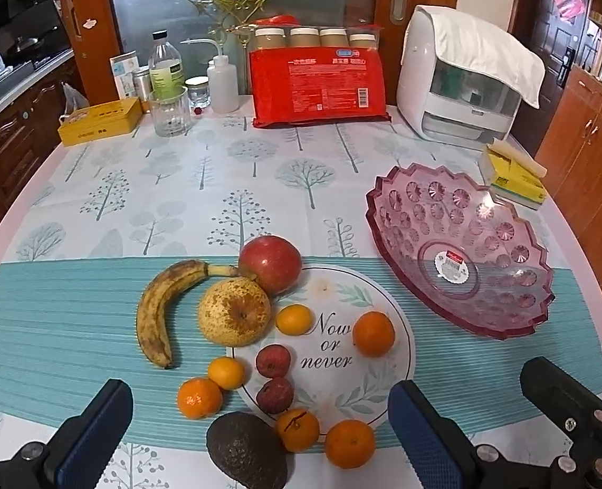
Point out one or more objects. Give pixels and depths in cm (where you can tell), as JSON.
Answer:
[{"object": "yellow tin", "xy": [99, 121], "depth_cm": 56.7}, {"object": "cloth", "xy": [483, 44]}, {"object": "yellow box", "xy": [514, 173], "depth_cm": 52.5}, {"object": "yellow pear", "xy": [233, 310], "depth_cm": 28.5}, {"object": "red packet", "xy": [314, 86], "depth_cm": 57.6}, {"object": "spotted banana", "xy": [156, 315], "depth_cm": 30.3}]

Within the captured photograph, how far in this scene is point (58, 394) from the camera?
0.25 metres

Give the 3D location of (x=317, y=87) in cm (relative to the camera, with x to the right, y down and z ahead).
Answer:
(4.0, -30.6, 57.9)

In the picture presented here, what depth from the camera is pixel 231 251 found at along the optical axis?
15.77 inches

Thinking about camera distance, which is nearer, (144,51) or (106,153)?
(106,153)

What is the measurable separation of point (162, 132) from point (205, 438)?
21.91 inches

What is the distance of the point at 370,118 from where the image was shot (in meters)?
0.69

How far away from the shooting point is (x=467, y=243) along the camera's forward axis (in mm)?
443

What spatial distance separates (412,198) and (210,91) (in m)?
0.47

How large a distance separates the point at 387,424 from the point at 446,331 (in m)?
0.14

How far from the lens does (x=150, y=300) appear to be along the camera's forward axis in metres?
0.31

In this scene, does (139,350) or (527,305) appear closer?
(139,350)

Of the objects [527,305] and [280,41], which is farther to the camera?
[280,41]

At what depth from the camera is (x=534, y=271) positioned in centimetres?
36.4

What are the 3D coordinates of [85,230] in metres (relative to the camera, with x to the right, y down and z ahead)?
(-0.319, -0.032, 0.409)

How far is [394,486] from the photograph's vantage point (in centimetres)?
23.4

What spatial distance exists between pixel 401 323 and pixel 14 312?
19.96 inches

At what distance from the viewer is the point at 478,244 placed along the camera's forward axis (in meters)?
0.44
